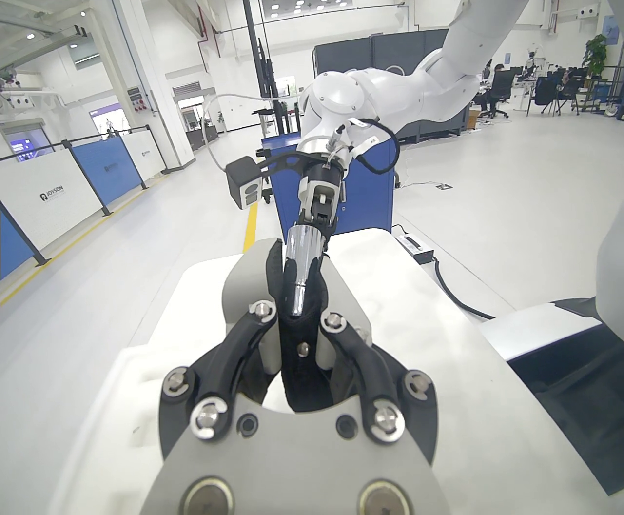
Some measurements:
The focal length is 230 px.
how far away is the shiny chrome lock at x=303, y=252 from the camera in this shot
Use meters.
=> 0.116 meters
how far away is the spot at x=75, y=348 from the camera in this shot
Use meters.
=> 1.346 meters
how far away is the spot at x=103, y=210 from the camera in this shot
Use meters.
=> 3.615 meters
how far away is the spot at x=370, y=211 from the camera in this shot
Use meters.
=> 1.278 meters
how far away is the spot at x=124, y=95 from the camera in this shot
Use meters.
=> 4.365 meters
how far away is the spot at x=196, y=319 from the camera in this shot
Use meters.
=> 0.500 meters
